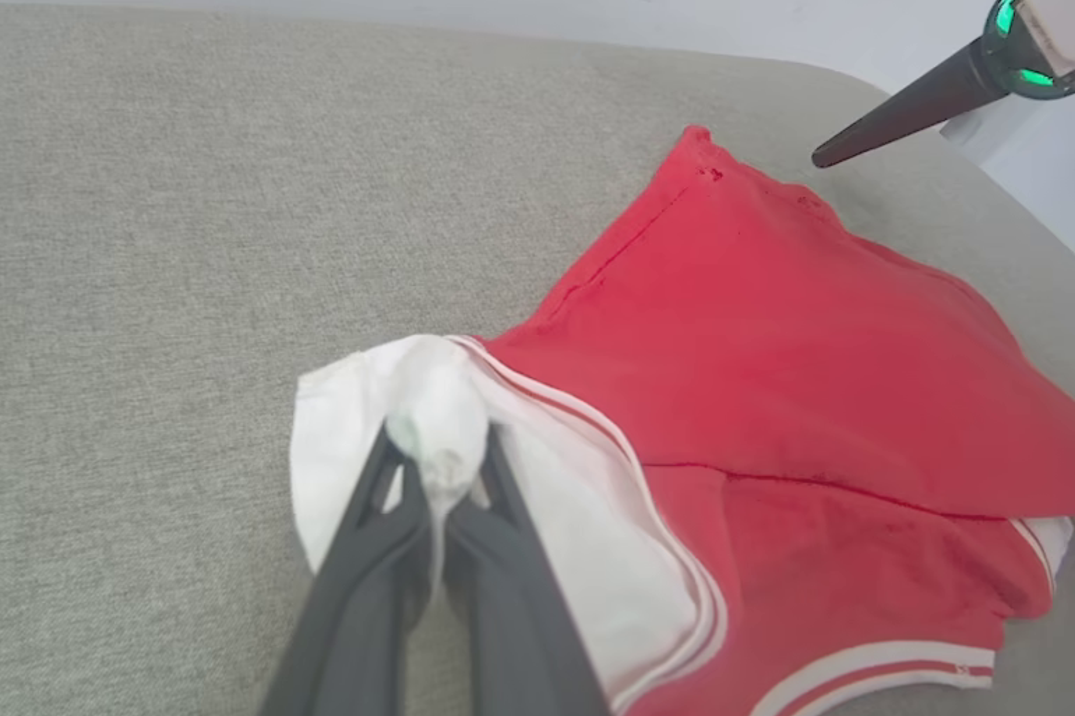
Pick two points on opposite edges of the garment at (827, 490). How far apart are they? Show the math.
Real span ≈ 25.1 cm
Edges: (625, 212), (971, 687)
Span in pixels = sqrt((971 - 625)^2 + (687 - 212)^2) = 588 px
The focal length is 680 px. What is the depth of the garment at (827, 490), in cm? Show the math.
Depth = focal length * real span / span in pixels = 680 * 25.1 / 588 = 29.0 cm
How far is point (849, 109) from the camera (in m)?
0.55
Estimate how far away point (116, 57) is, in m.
0.33
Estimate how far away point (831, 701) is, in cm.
23.4
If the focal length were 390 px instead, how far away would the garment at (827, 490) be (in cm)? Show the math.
Depth = focal length * real span / span in pixels = 390 * 25.1 / 588 = 16.6 cm
